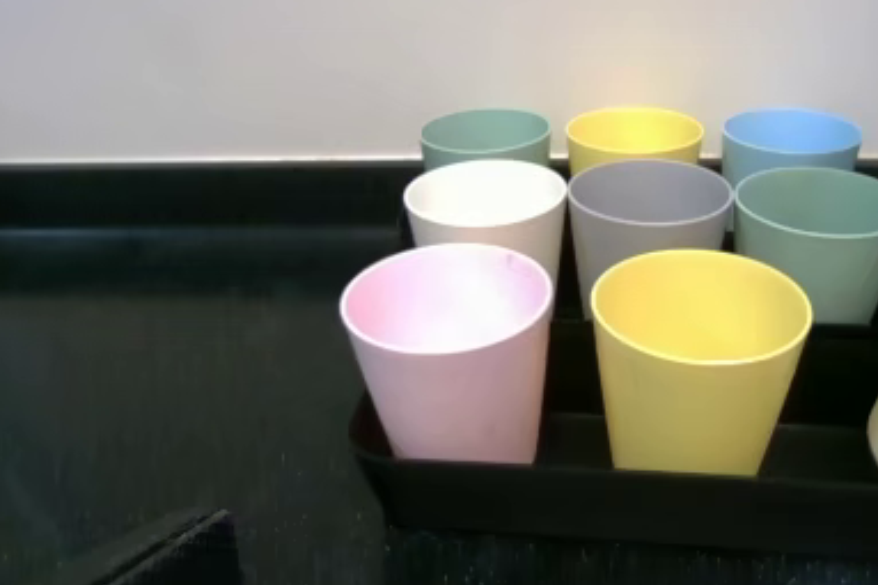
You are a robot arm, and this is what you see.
Question: Report the point-to-point distance between the pink cup at (443, 308) and the black tray at (821, 505). I need it in cm.
Answer: 16.2

Question: How wide is the pink cup at (443, 308) from the gripper's point of view in cm?
Answer: 6.6

Question: Would a ruler show the yellow cup at (702, 317) as wider than 17 centimeters?
Answer: Nope

